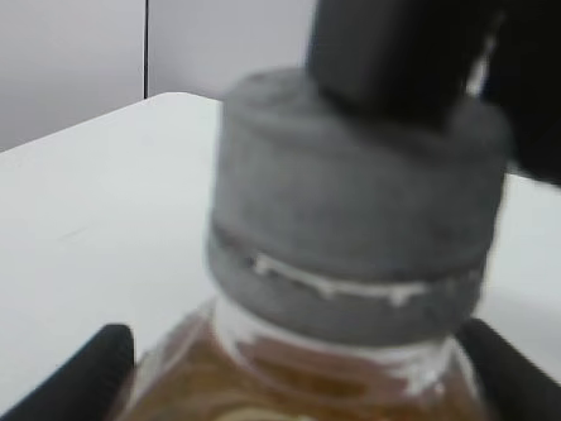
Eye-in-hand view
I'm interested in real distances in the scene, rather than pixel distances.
Between the point at x=128, y=178 and the point at x=226, y=41, the distance is 0.27 m.
From the viewpoint of this photo, the point at x=465, y=338 is 0.11 m away.
From the lens, the point at x=128, y=178 is about 0.51 m away.
From where the picture was taken, the point at x=100, y=9 is about 0.69 m away.
The picture puts the point at x=56, y=76 at a depth of 0.67 m.
The depth at the point at x=226, y=41 is 0.72 m.
The point at x=171, y=282 is at a depth of 0.39 m.
